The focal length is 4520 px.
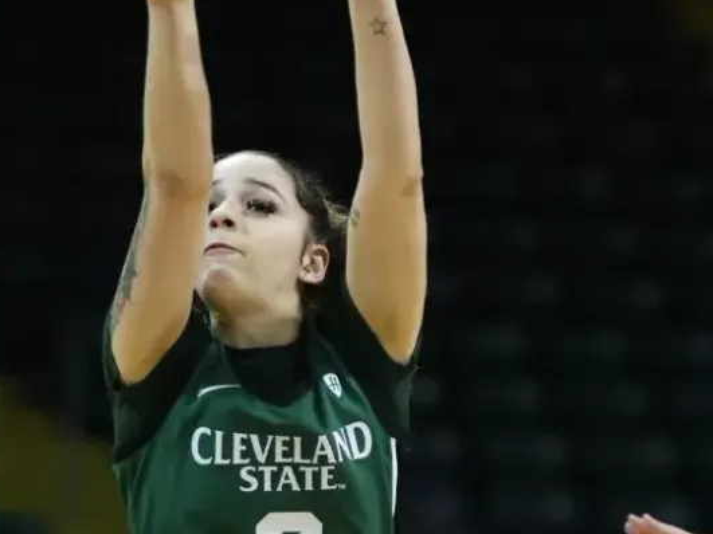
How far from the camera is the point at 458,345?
78.1ft

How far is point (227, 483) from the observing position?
22.9ft

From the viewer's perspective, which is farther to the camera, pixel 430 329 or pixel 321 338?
pixel 430 329

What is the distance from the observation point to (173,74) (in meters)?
6.62

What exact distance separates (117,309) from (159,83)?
1.83ft

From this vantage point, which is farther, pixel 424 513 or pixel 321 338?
pixel 424 513

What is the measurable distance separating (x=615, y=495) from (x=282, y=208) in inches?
600

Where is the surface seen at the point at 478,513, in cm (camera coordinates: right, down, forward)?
(60, 120, 2202)

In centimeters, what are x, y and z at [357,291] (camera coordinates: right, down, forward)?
(0, 4, 723)

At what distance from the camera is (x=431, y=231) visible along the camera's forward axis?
25437 mm

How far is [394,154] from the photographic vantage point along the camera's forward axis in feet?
23.1

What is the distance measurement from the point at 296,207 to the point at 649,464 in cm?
1544

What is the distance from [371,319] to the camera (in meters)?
7.26

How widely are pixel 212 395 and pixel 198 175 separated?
1.72ft

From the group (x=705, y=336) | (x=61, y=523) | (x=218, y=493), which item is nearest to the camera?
(x=218, y=493)

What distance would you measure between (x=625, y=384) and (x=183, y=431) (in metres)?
17.1

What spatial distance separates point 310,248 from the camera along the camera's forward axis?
755cm

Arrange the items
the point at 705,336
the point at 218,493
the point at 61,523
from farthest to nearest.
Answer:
the point at 705,336, the point at 61,523, the point at 218,493

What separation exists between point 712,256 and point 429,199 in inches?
65.5

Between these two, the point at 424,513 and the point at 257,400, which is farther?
the point at 424,513

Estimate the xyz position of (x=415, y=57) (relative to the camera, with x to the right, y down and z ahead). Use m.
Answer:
(0.36, -1.28, 27.48)

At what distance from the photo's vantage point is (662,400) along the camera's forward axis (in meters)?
24.1

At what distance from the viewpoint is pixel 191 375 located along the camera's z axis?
720 cm
